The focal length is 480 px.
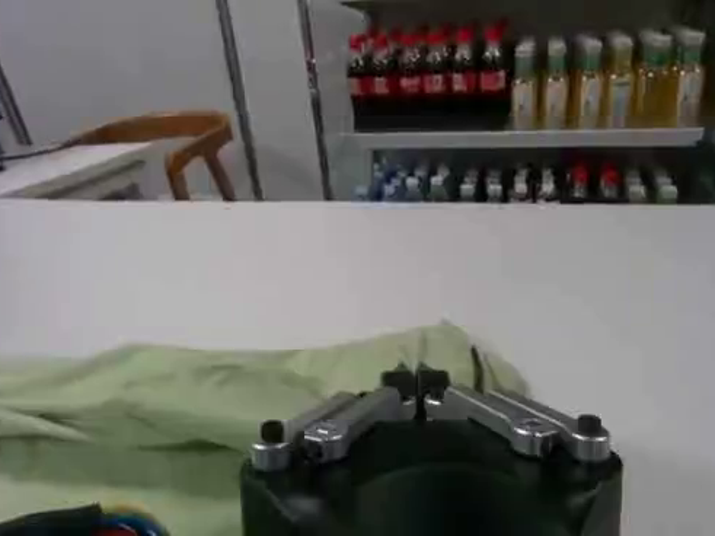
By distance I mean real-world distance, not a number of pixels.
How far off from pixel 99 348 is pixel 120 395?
82 millimetres

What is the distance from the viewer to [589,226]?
1.527ft

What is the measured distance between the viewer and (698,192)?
1104 millimetres

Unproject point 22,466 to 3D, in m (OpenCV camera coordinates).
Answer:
(-0.180, 0.108, 0.275)

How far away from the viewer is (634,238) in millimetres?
434

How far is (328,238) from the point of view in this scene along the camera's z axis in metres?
0.511

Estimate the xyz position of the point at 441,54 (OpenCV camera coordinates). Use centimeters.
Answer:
(21.2, -53.2, 119.6)

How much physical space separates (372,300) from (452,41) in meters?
1.043

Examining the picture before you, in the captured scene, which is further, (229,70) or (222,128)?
(229,70)

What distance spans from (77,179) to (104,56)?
1.498 meters

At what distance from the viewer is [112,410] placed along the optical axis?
0.959ft

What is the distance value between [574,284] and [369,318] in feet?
0.543

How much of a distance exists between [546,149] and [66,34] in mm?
2057

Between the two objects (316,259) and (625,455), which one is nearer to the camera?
(625,455)

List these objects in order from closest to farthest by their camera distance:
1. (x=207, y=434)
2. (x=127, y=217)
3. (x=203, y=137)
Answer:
1. (x=207, y=434)
2. (x=127, y=217)
3. (x=203, y=137)

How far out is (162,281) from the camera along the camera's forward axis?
46.4 cm

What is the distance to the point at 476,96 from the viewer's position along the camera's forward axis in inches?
47.46

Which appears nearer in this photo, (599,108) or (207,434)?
(207,434)

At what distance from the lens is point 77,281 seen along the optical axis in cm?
48.6

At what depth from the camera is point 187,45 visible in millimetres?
2021

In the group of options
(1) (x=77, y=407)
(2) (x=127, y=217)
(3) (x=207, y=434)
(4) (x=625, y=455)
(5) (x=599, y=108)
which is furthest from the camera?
(5) (x=599, y=108)

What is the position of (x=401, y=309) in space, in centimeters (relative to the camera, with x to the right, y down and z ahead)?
(3.4, 3.2, 36.8)

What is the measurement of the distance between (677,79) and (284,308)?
111.8 centimetres
